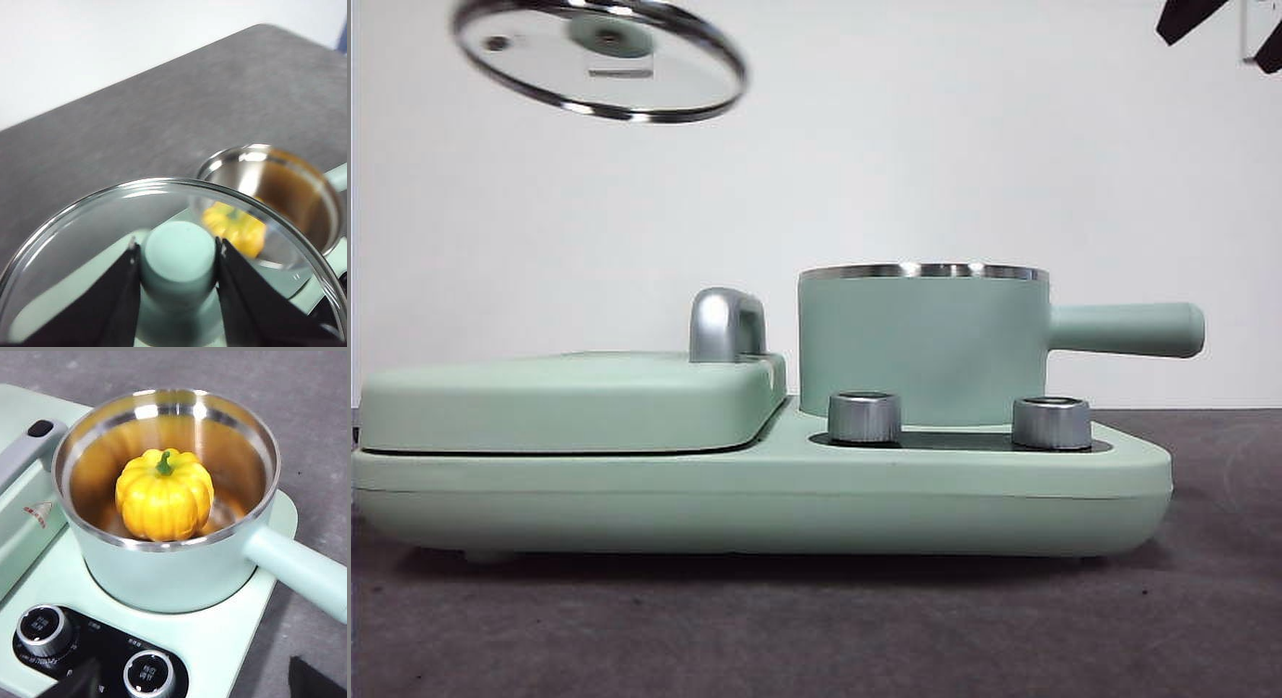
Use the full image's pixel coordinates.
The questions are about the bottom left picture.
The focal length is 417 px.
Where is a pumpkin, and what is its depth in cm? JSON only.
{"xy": [164, 496], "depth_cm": 32.0}
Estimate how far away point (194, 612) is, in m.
0.32
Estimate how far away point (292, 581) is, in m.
0.27
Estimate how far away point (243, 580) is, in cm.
32.1
